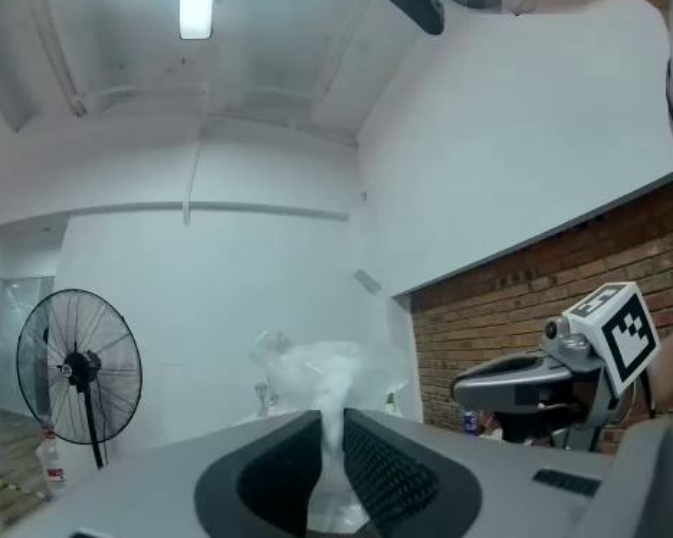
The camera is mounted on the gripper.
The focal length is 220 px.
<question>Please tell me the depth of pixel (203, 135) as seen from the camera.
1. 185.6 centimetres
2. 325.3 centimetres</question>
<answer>1.</answer>
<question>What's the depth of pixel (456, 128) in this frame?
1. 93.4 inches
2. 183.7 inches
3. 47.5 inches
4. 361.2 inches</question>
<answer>3.</answer>
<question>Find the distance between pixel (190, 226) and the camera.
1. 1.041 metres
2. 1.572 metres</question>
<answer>2.</answer>
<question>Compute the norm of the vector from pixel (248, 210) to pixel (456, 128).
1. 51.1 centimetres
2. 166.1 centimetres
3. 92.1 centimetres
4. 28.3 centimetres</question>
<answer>2.</answer>
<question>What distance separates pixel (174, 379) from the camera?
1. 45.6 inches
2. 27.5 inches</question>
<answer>1.</answer>
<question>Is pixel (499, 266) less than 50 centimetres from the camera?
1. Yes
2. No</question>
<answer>2.</answer>
